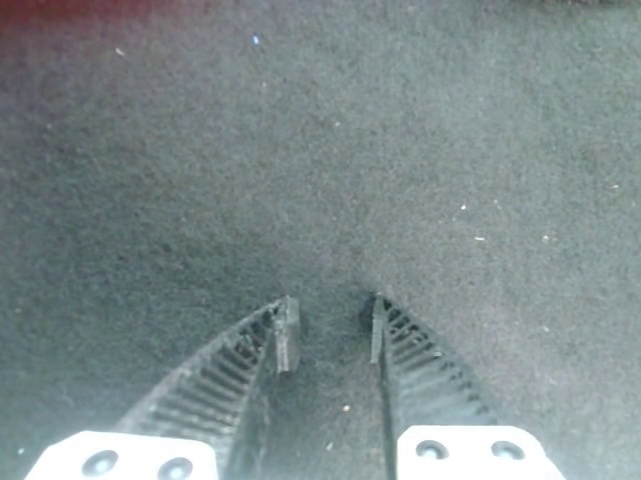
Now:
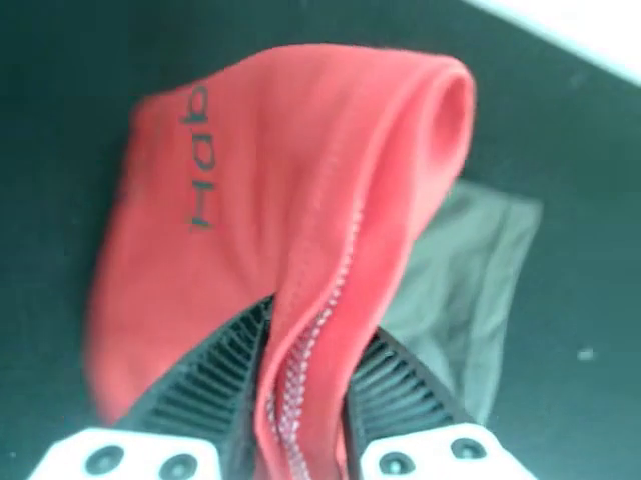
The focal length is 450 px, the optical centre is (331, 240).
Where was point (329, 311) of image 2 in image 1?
moved
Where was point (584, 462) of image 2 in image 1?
out of view
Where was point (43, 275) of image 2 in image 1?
out of view
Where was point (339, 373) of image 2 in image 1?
moved
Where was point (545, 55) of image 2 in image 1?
out of view
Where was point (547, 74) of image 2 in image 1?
out of view
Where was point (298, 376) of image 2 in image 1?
moved
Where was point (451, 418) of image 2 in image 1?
on the gripper
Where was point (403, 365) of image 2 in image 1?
on the gripper
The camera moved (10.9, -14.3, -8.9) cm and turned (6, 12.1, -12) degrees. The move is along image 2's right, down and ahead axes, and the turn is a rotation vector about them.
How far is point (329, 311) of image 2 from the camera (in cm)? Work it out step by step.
In image 1: it moved, so can't triangulate
Estimated depth: about 9.8 cm
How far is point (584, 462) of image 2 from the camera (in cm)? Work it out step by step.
In image 1: out of view, so can't triangulate
Estimated depth: about 30.7 cm
